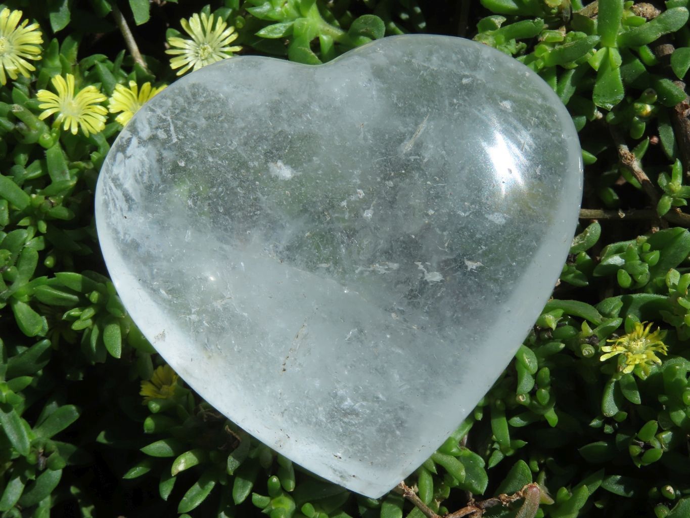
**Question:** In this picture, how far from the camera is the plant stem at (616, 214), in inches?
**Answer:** 8.1

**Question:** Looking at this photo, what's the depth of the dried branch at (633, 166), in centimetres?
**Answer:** 20.4

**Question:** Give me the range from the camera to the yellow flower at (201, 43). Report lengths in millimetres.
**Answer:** 207

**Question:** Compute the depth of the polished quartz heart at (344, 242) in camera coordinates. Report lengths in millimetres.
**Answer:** 175

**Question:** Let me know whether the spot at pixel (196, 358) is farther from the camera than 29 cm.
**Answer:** no

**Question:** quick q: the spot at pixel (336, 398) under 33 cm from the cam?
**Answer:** yes

